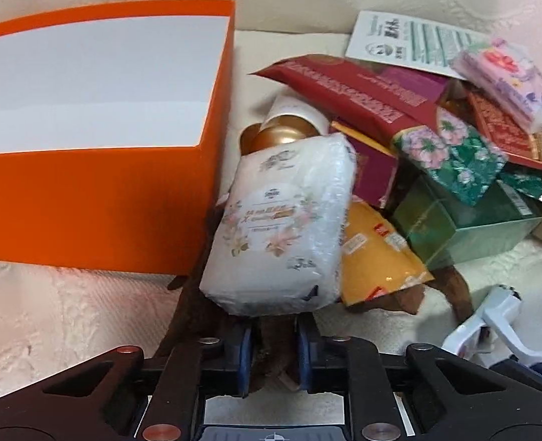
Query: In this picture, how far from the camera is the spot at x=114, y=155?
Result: It's 128 mm away.
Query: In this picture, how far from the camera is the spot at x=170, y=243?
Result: It's 171 mm away.
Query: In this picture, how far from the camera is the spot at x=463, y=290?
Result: It's 198 mm away.
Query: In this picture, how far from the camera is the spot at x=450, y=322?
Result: It's 187 mm away.
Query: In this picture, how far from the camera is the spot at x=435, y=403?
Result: It's 67 mm away.
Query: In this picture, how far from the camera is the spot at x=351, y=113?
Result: It's 186 mm away.
